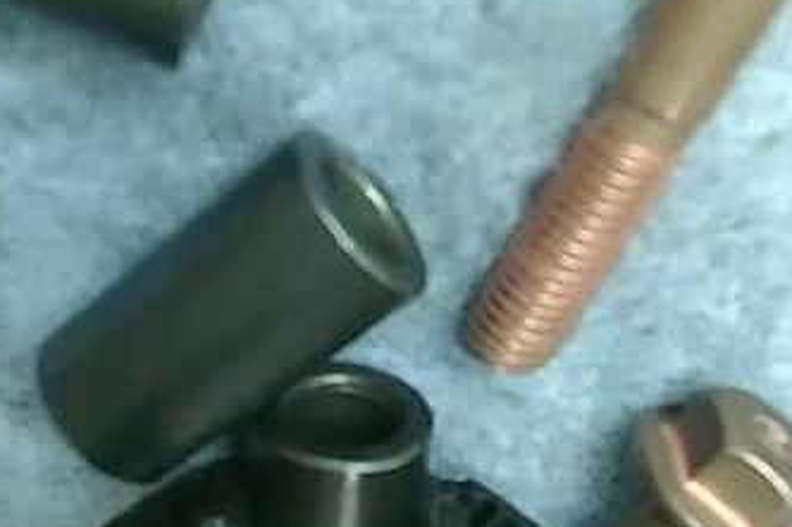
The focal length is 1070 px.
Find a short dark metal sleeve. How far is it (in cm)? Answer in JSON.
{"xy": [301, 256], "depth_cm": 9.0}
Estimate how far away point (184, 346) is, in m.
0.10
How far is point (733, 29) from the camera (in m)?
0.08
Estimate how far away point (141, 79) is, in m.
0.10
